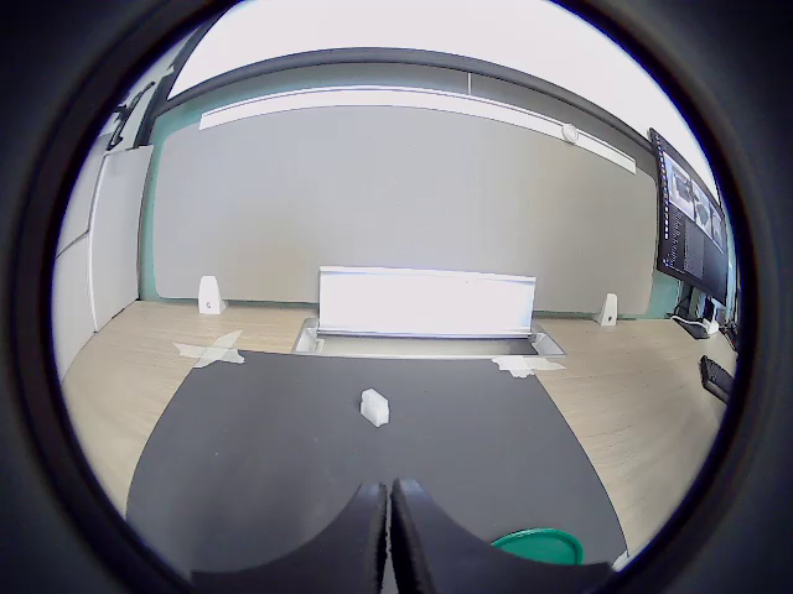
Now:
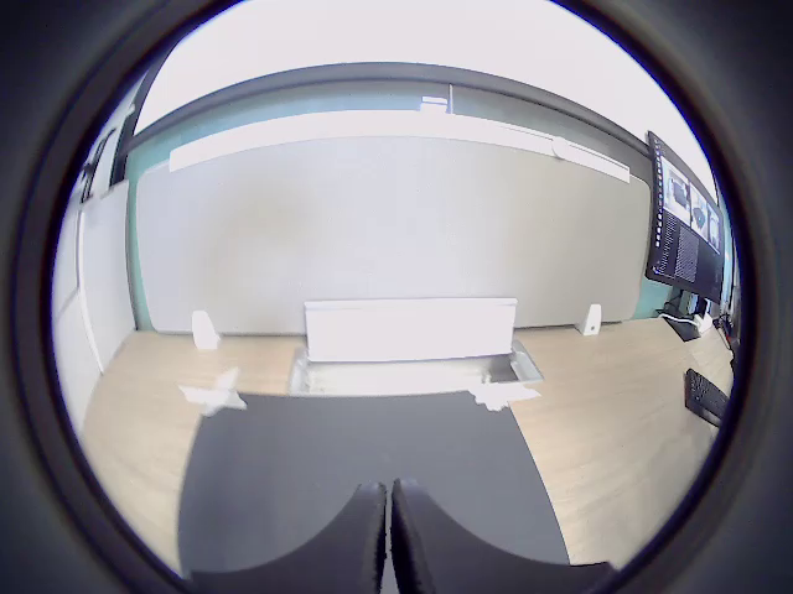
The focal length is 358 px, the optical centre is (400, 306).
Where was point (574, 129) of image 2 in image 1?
[582, 120]
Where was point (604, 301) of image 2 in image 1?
[619, 292]
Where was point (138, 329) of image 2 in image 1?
[141, 298]
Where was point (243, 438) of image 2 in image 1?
[234, 390]
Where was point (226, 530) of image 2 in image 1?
[189, 483]
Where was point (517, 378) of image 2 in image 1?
[538, 354]
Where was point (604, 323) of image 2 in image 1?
[620, 317]
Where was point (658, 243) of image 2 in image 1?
[667, 235]
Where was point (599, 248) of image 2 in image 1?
[612, 234]
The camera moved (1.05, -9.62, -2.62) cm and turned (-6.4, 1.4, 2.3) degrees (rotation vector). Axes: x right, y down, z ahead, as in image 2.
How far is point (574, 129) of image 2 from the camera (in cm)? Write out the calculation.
Match in image 1: (582, 120)
Lens distortion: too large to triangulate
Estimated depth ~ 42.3 cm
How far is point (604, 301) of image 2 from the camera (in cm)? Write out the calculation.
Match in image 1: (619, 292)
Lens distortion: too large to triangulate
Estimated depth ~ 56.6 cm
